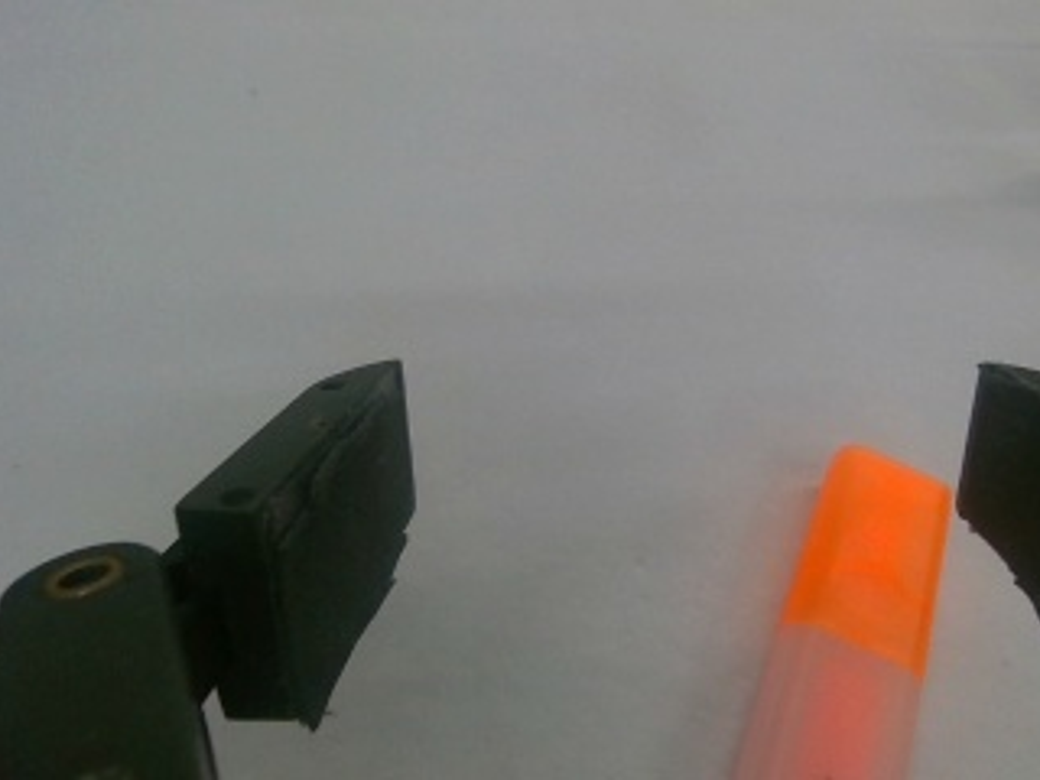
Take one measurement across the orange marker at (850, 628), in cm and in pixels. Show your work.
Physical span ~ 2.4 cm
Edges: (783, 608), (926, 651)
Apparent span = sqrt((926 - 783)**2 + (651 - 608)**2) = 149 px
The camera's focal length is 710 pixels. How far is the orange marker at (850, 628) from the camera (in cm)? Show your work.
Depth = focal length * physical span / apparent span = 710 * 2.4 / 149 = 11.4 cm
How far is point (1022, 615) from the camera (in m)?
0.143
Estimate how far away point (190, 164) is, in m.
0.179
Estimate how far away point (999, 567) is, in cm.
14.9
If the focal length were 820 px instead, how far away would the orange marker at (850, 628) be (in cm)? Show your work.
Depth = focal length * physical span / apparent span = 820 * 2.4 / 149 = 13.2 cm
